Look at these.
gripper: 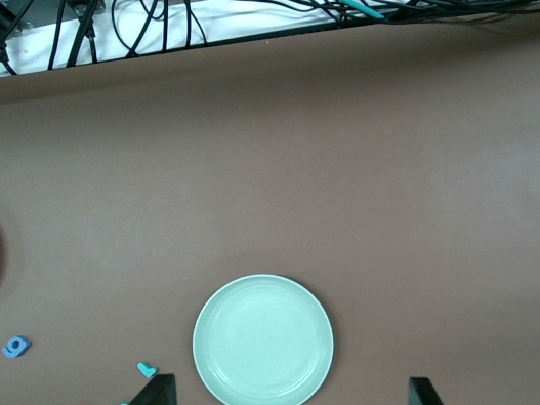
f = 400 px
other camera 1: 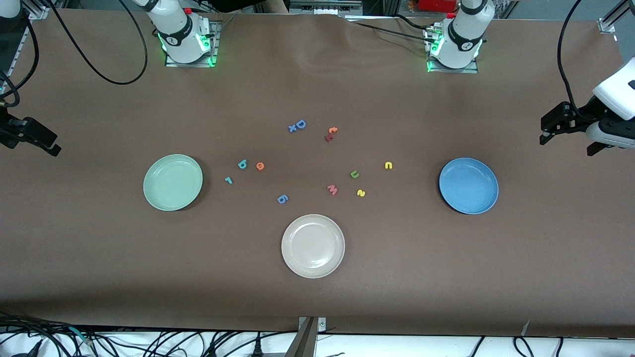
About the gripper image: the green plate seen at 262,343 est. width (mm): 200
